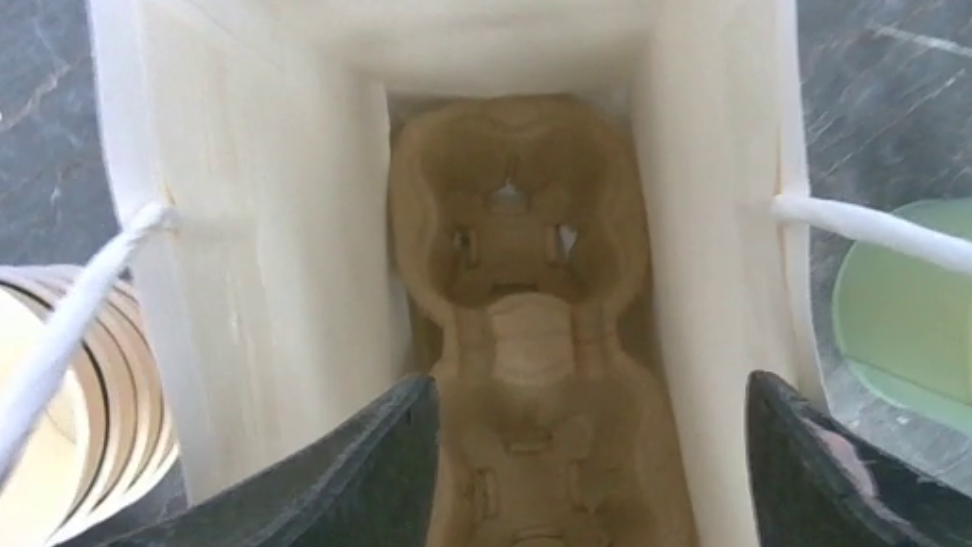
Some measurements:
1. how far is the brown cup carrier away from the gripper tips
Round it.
8 inches
